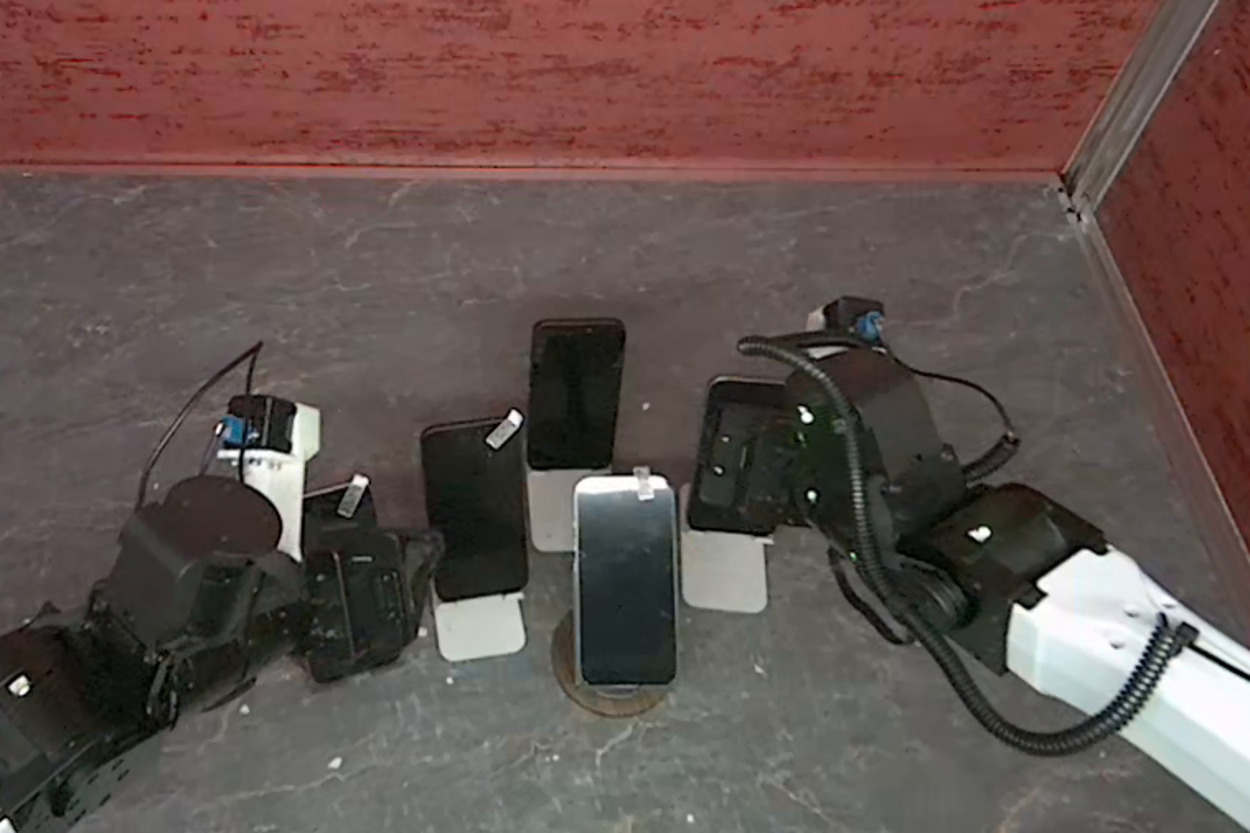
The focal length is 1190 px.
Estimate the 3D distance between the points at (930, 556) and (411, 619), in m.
0.276
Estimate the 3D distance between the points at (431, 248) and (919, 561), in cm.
67.2
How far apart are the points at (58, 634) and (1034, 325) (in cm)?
91.9
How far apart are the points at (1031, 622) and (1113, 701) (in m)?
0.060
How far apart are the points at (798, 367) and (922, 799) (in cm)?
43.4
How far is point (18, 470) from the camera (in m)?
1.025
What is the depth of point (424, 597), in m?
0.701
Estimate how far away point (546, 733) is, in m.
0.879
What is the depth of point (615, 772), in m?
0.860
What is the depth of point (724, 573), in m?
0.946
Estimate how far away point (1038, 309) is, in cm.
113.4
